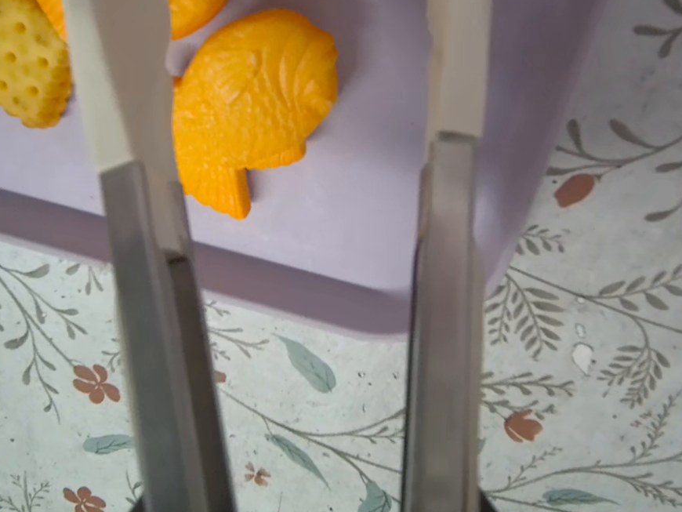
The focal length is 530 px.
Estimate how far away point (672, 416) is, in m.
0.17
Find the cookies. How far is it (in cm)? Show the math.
Pixel: (259, 98)
Endpoints: (188, 66), (306, 148)
Apparent size = sqrt((306 - 188)^2 + (148 - 66)^2) = 144 px
True size ≈ 3.5 cm
Distance = focal length * true size / apparent size = 530 * 3.5 / 144 = 12.9 cm
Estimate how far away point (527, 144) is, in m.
0.14
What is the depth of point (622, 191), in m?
0.14
